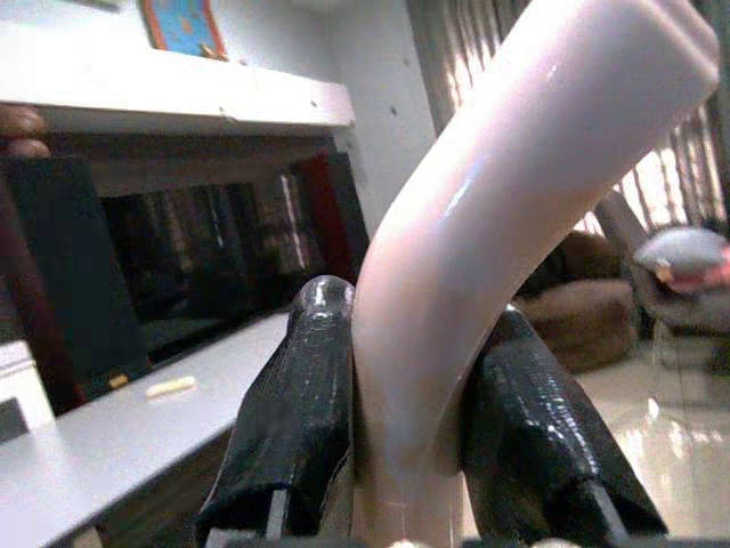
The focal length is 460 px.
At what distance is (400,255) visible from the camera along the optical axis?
0.065 metres

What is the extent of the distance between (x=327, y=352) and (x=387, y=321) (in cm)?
1.0

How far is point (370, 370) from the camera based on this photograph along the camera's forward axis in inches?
2.74

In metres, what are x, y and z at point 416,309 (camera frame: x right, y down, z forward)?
(0.007, 0.005, 0.064)

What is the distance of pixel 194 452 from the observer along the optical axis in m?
0.793

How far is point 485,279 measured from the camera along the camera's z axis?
6.2 cm

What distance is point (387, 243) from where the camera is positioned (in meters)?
0.068

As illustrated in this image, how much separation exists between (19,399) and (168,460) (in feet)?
1.705

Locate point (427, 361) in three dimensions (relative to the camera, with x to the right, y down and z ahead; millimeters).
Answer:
(9, 13, 65)

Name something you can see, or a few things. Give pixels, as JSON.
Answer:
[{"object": "pinkish curved plastic dustpan handle", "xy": [503, 228]}]

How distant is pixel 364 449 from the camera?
73 mm

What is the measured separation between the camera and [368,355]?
0.228ft

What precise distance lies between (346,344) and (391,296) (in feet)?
0.042

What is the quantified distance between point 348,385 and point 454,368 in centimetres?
1.5

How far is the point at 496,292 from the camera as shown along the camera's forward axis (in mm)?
63
